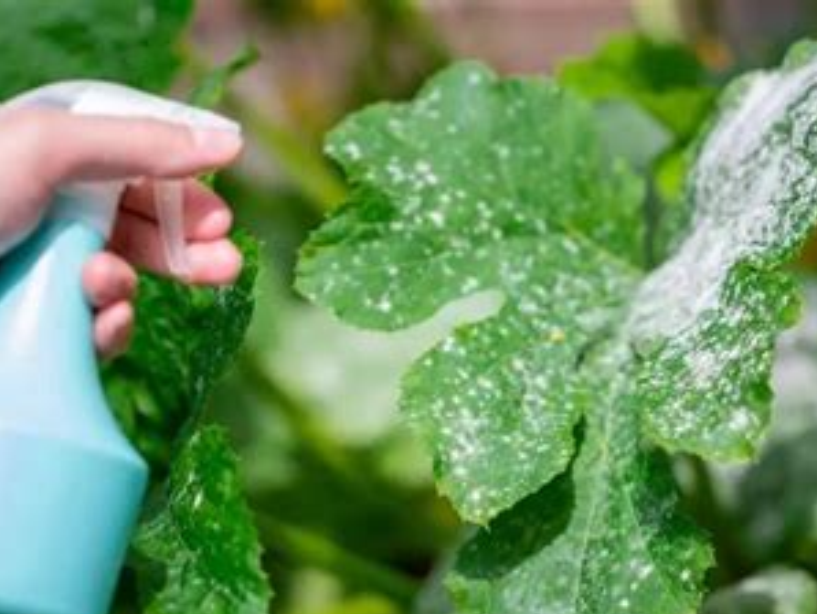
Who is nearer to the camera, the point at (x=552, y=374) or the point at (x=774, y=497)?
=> The point at (x=552, y=374)
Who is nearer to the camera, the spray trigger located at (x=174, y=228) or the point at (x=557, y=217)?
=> The spray trigger located at (x=174, y=228)
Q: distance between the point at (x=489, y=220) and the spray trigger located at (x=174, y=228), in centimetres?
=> 17.1 cm
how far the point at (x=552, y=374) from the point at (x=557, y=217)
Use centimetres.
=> 9.6 cm
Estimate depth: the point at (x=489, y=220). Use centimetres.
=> 111.4 cm
